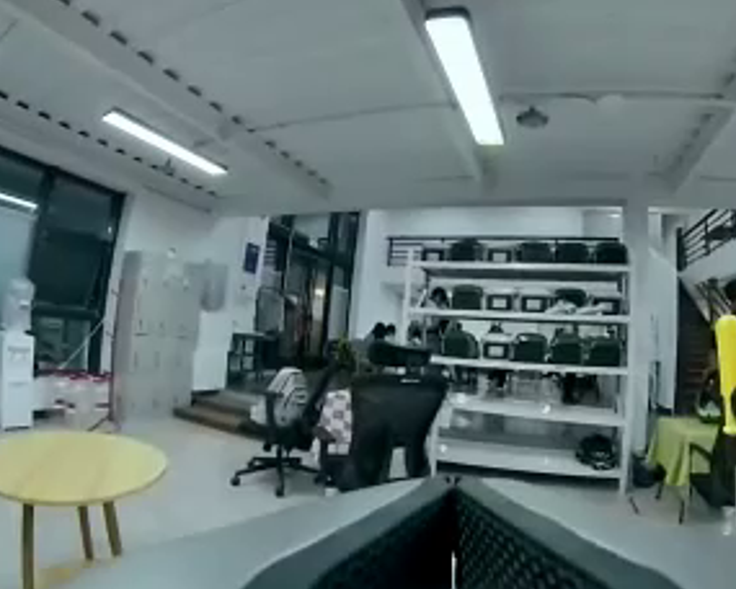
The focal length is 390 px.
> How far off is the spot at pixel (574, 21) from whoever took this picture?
Approximately 161 centimeters
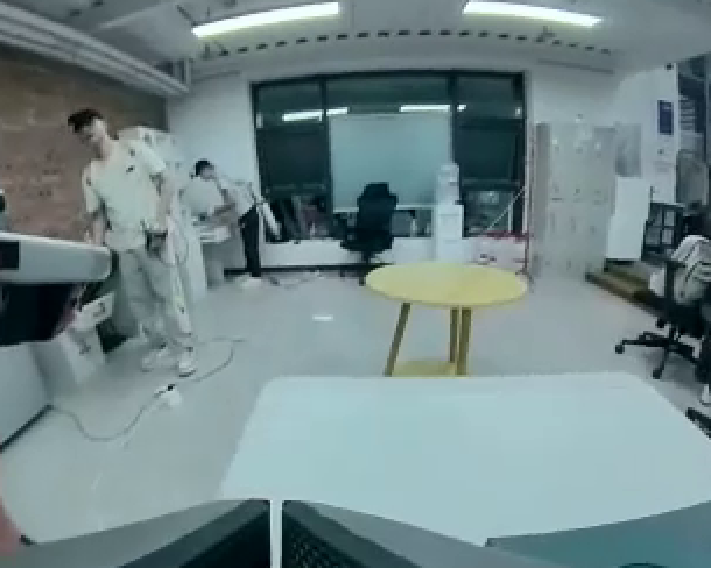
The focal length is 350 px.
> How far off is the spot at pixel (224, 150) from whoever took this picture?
Approximately 440 centimeters
